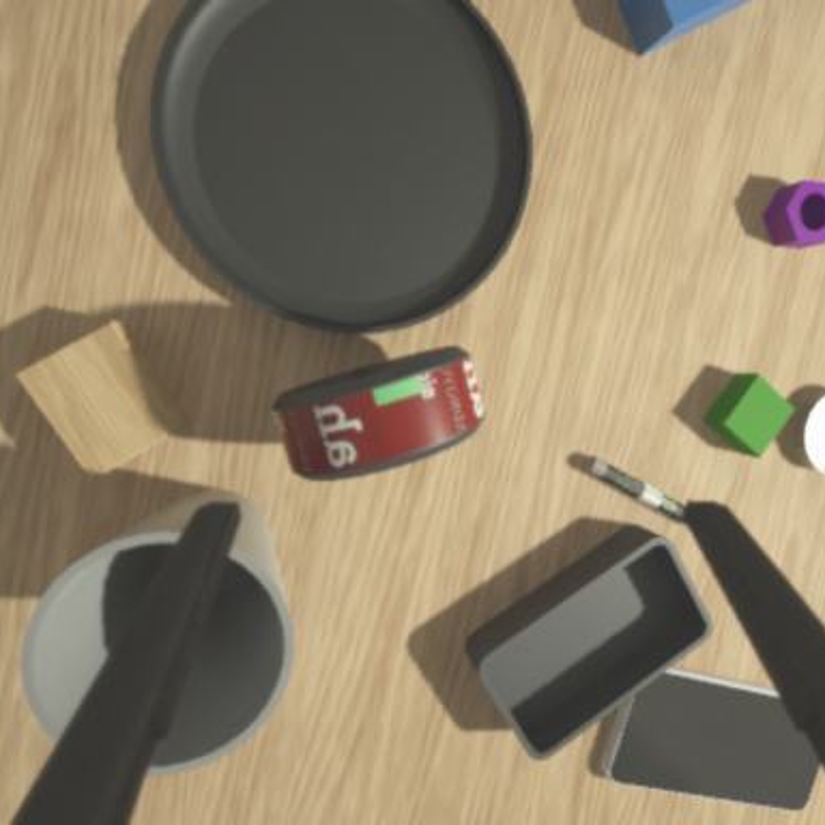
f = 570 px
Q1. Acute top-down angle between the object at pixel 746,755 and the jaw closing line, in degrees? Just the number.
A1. 18

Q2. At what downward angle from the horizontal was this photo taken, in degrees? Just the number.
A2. 77

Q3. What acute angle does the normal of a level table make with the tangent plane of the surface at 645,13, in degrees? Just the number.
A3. 0

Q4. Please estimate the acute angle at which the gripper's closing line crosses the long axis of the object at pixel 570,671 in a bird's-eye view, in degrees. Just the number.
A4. 31

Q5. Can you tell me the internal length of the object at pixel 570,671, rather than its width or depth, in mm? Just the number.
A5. 115

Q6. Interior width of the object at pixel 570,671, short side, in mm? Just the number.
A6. 62

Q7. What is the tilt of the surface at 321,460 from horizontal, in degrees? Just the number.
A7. 44

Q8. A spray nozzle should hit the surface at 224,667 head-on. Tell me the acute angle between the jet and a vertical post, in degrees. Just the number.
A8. 84

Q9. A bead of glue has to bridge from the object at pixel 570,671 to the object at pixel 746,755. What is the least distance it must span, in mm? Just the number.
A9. 6

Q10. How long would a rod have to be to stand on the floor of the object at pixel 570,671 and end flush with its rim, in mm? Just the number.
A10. 21

